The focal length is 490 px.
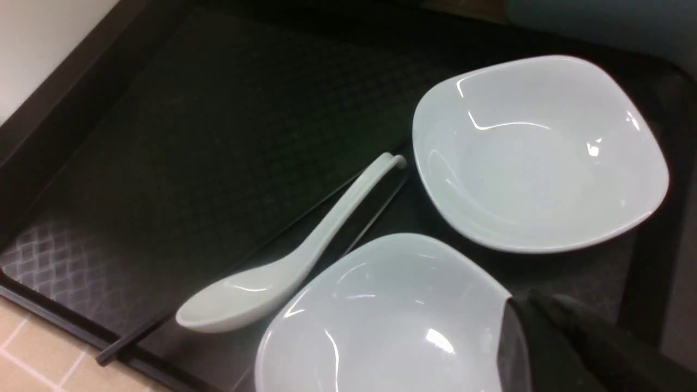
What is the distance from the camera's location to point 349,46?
0.37m

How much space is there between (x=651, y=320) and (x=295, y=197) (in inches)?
8.06

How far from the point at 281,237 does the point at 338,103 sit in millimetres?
108

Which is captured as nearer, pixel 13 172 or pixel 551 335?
pixel 551 335

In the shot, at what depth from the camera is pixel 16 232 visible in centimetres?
33.1

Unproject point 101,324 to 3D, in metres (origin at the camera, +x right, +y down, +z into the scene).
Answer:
(-0.152, 0.070, 0.292)

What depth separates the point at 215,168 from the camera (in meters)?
0.34

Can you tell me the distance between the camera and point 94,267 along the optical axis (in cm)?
31.1

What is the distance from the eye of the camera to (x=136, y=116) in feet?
1.21

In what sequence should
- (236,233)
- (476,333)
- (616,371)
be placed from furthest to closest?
(236,233), (476,333), (616,371)

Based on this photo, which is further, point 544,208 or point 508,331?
point 544,208

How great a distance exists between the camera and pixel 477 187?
0.29 metres

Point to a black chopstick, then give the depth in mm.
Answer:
(135, 341), 282 mm

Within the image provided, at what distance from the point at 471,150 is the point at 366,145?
69mm

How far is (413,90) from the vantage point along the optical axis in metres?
0.34

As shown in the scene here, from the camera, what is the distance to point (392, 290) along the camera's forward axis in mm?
263

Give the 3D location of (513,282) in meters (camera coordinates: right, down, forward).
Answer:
(0.085, 0.042, 0.272)

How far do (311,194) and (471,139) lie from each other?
0.349ft
